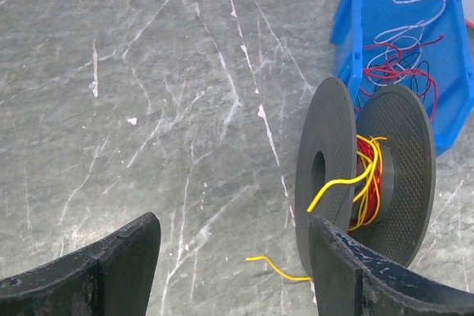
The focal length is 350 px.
the grey perforated spool @ (326, 142) L/R of the jaws: right
forward distance from the fingertips along the tool axis to the grey perforated spool @ (326, 142): 6.1 inches
